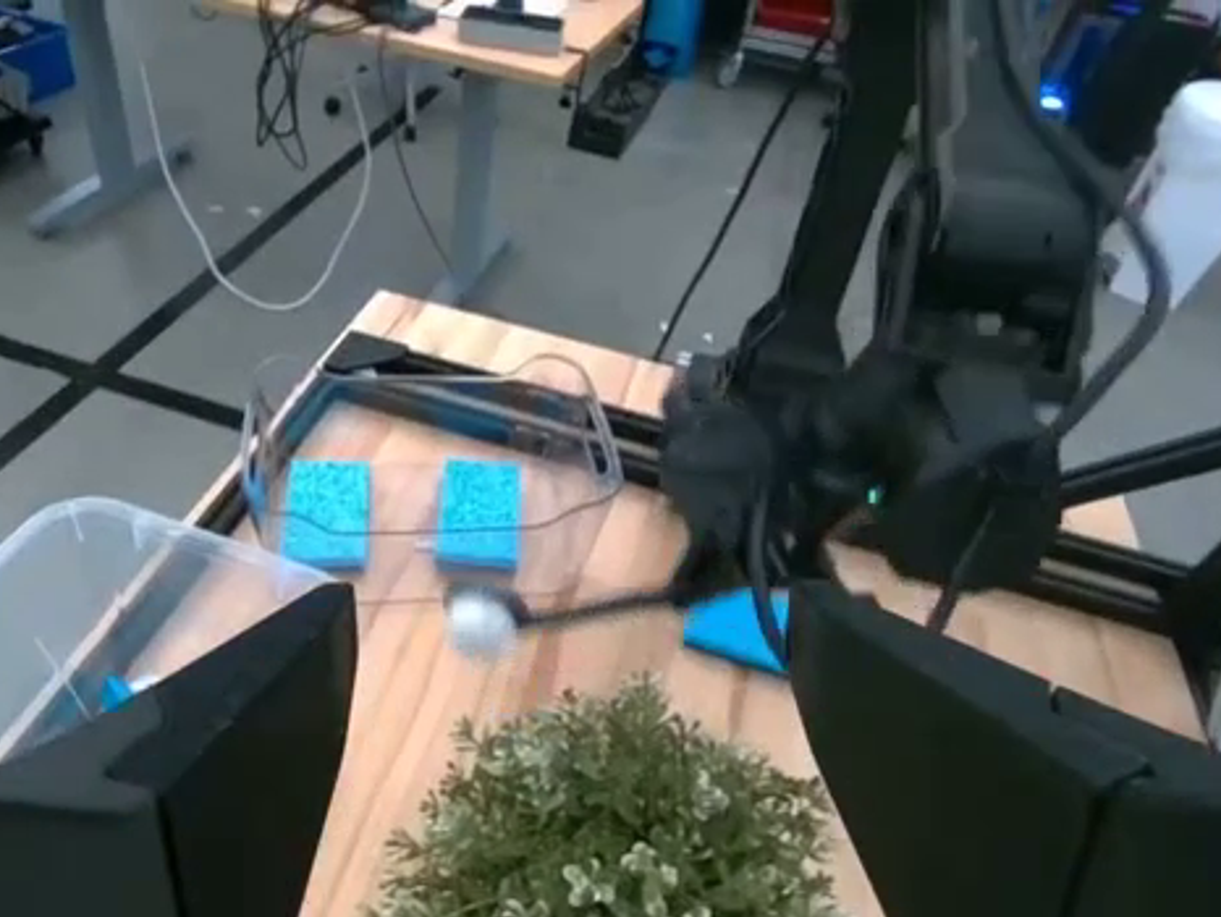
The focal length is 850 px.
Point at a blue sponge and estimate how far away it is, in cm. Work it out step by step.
Position in the image: (480, 483)
Opposite edges: (440, 511), (518, 516)
Size in pixels = sqrt((518 - 440)^2 + (516 - 511)^2) = 78 px
Physical size: about 6.1 cm
Distance from the camera = focal length * physical size / size in pixels = 850 * 6.1 / 78 = 66.5 cm
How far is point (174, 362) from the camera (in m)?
2.118
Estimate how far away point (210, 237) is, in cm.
256.0
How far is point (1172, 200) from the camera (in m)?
2.762
